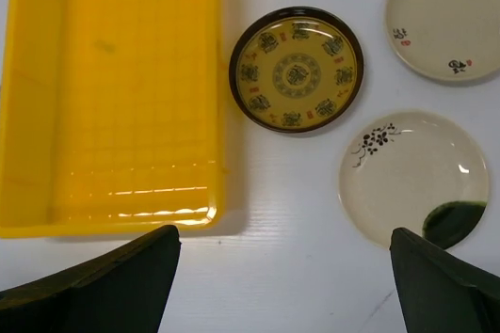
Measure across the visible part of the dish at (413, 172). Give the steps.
Actual span ≈ 15.4 cm
Opposite edges: (340, 177), (489, 181)
Span in pixels = √((489 - 340)² + (181 - 177)²) = 149 px
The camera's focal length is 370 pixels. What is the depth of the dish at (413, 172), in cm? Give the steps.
Distance = focal length · actual span / span in pixels = 370 · 15.4 / 149 = 38.2 cm
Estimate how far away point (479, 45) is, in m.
0.40
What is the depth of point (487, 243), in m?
0.37
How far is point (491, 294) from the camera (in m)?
0.08
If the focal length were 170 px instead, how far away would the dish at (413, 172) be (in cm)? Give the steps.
Distance = focal length · actual span / span in pixels = 170 · 15.4 / 149 = 17.6 cm
